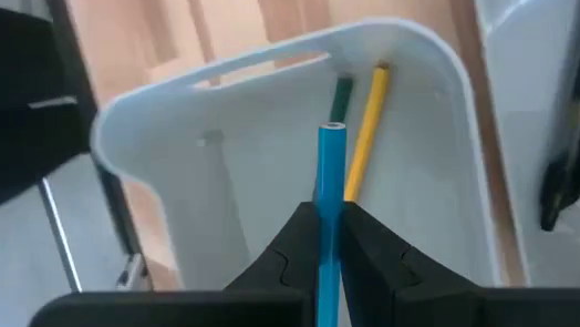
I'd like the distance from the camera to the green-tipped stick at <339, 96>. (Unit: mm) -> 181
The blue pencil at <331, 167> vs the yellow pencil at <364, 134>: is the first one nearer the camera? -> yes
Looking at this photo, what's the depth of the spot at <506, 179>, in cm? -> 15.9
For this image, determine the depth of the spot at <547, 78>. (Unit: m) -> 0.145
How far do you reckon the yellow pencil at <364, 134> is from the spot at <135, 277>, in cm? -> 19.9
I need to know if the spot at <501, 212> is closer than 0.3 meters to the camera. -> yes
